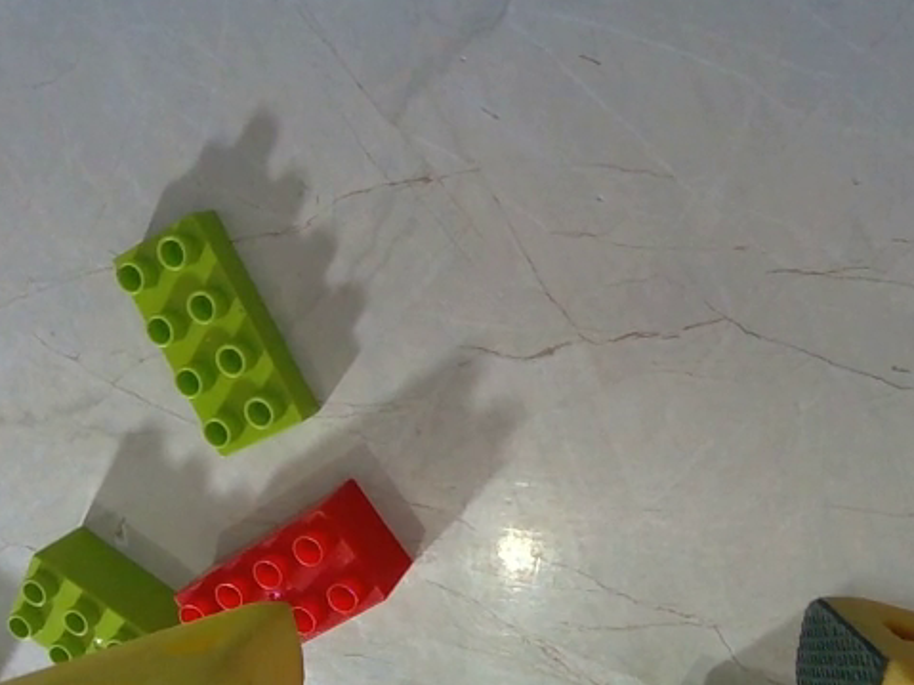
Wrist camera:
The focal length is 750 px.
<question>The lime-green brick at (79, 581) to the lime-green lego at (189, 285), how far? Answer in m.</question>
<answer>0.105 m</answer>
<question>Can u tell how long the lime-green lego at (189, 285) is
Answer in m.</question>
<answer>0.061 m</answer>
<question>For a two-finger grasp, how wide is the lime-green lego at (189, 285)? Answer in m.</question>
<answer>0.033 m</answer>
